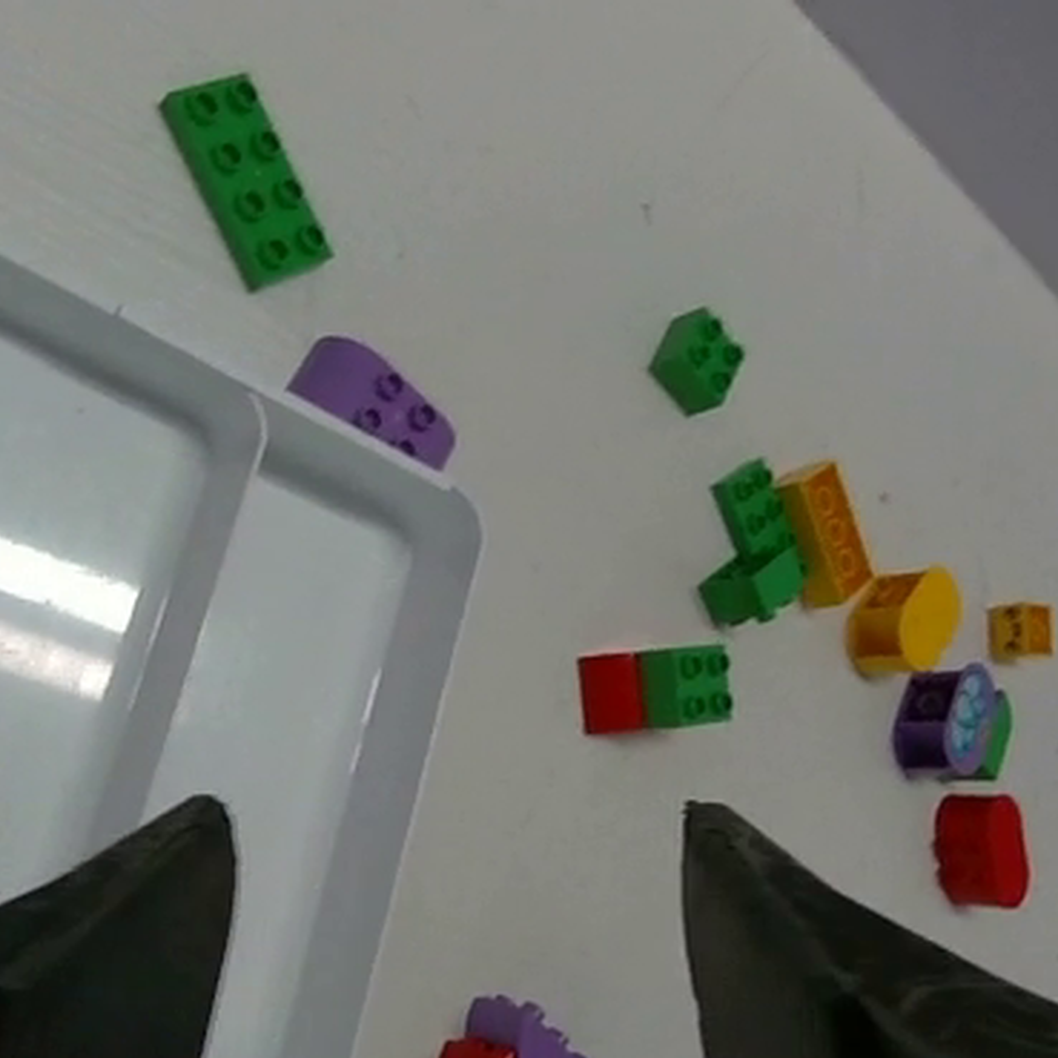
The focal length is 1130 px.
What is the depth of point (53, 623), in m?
0.328
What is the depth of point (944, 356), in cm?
64.5
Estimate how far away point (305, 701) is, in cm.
38.1
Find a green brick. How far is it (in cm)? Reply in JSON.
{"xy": [219, 121], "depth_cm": 36.2}
